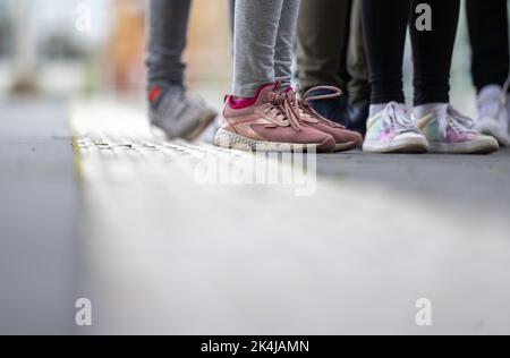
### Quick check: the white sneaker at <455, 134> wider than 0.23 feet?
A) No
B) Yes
B

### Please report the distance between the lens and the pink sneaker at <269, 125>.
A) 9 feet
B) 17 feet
A

